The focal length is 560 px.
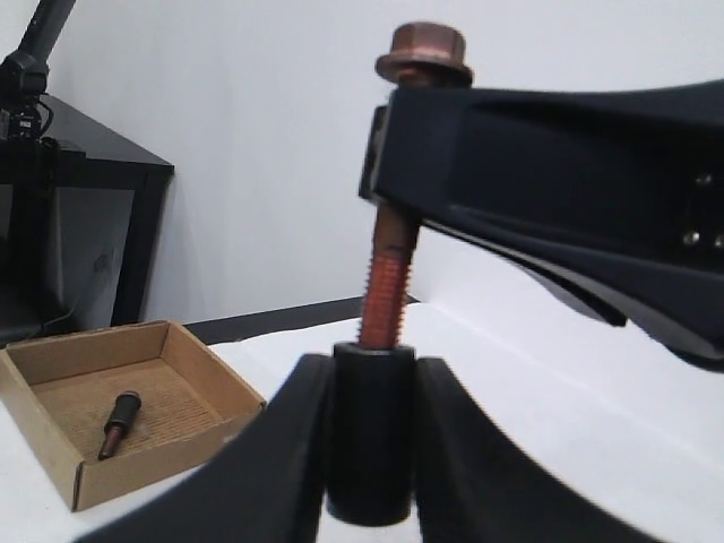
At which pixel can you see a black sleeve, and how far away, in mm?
(371, 441), 106 mm

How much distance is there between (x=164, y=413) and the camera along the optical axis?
19.12 inches

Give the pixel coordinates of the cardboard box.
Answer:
(180,429)

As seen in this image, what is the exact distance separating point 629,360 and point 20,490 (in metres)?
0.681

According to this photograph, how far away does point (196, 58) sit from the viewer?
131.7 centimetres

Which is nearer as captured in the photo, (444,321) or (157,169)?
(444,321)

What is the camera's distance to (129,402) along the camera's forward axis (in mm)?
463

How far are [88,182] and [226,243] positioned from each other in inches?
13.16

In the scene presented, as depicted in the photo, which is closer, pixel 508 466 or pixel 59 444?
pixel 508 466

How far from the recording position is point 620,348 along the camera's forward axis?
29.28 inches

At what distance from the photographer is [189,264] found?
139.3 cm

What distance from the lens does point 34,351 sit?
0.468 metres

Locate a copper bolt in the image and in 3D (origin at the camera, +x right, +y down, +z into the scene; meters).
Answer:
(390, 242), at (0.006, -0.001, 0.112)

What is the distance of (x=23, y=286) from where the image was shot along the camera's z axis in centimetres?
202.5

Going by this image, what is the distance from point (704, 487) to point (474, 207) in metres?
0.661

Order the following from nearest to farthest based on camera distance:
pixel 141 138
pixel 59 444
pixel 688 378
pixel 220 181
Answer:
1. pixel 59 444
2. pixel 688 378
3. pixel 220 181
4. pixel 141 138

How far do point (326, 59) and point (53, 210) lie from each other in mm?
1285

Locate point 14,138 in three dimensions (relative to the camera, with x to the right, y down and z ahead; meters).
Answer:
(-0.693, -0.216, 1.122)

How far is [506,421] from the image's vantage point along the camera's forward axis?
625 millimetres

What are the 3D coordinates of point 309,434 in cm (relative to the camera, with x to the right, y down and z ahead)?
(-0.8, 2.9, 8.7)
